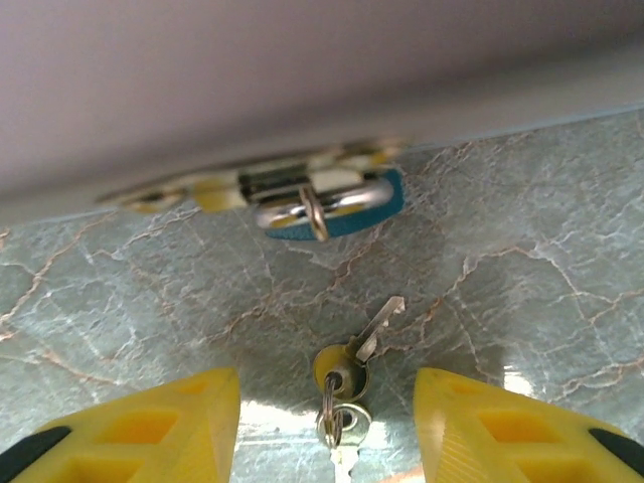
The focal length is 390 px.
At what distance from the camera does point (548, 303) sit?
0.088 m

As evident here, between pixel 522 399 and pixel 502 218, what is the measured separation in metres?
0.038

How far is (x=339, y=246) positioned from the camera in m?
0.093

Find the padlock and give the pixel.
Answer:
(332,211)

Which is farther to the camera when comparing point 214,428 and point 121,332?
point 121,332

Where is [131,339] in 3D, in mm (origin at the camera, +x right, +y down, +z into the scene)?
(-52, 27, 104)

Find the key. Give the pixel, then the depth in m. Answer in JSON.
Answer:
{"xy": [374, 330], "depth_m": 0.095}

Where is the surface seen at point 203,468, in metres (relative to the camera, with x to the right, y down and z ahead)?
(-0.022, 0.041, 0.070)

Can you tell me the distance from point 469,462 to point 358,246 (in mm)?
48

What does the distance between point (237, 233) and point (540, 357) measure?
0.077 m

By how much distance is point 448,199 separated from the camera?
0.088m

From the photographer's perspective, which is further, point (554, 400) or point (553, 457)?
point (554, 400)

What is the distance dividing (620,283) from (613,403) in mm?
28

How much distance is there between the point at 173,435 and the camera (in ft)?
0.206

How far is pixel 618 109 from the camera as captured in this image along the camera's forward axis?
7.9cm

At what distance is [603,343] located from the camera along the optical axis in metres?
0.088

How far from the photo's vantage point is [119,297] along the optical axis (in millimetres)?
103

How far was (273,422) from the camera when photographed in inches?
4.01
